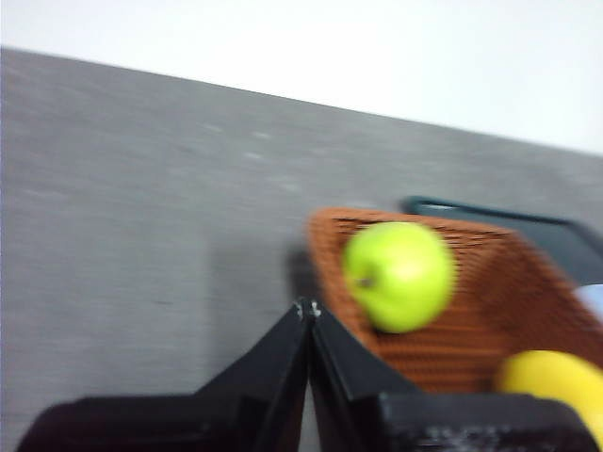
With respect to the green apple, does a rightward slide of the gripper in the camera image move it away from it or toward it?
toward it
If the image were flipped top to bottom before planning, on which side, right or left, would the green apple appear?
right
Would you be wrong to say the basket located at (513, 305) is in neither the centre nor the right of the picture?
yes
